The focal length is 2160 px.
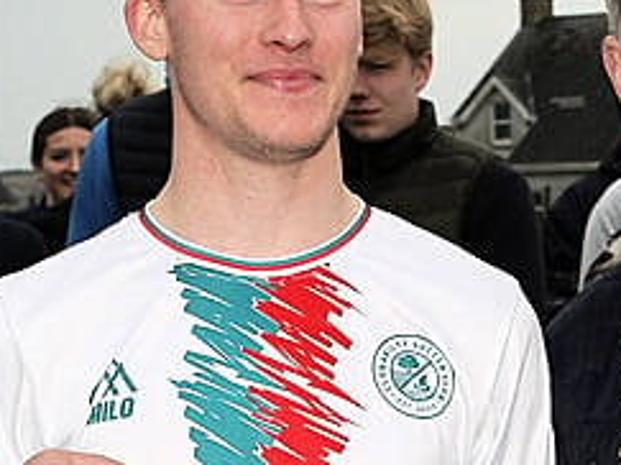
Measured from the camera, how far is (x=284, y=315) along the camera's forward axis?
379 cm

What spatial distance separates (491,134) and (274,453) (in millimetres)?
64461

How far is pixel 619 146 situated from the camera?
389 inches

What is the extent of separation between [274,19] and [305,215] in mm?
357

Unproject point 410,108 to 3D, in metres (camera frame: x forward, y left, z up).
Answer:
(6.89, -0.32, 0.39)

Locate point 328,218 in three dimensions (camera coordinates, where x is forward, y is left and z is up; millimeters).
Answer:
(3925, -32, 25)

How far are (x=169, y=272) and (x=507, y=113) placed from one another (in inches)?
2529

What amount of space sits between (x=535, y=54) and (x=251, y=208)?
6366cm

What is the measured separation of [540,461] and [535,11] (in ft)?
215

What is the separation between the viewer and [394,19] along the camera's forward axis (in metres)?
6.98

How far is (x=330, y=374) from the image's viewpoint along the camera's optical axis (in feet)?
12.2

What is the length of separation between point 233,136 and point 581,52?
6365 centimetres

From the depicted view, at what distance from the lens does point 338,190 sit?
396 centimetres

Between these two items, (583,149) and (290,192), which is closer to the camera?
(290,192)

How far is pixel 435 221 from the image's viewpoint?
22.1 ft

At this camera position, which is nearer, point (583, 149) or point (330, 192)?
point (330, 192)

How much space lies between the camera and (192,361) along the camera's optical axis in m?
3.71

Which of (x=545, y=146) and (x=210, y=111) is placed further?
(x=545, y=146)

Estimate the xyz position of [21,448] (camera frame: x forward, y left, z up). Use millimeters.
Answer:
(3760, 505, -378)

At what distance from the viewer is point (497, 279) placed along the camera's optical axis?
3990 mm

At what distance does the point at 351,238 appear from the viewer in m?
3.93
